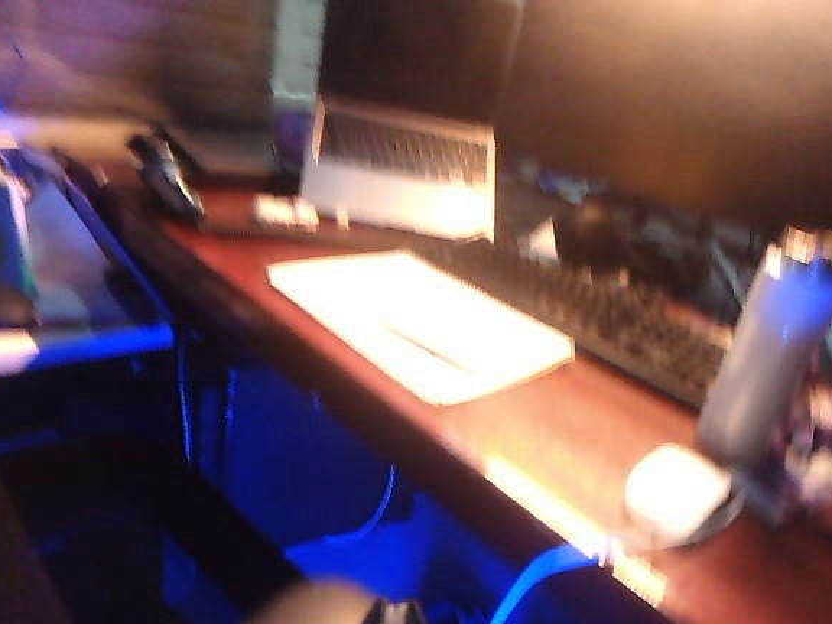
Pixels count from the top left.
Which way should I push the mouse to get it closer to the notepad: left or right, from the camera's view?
right
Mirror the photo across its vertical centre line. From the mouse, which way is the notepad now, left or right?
left
